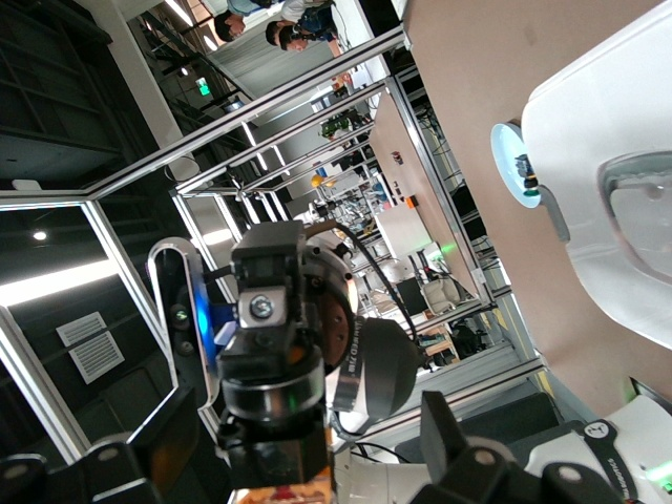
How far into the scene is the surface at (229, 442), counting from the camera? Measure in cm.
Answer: 17.5
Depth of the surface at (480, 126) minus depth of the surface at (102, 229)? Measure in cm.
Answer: -39.6
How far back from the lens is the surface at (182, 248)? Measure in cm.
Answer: 26.8
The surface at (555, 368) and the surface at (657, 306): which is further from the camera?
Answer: surface at (555, 368)
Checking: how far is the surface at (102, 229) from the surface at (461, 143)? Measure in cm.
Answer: 120.1
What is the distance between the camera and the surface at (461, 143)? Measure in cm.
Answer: 119.3
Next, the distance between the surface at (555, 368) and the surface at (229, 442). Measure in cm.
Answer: 132.0
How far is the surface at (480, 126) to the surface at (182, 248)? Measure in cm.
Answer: 88.6
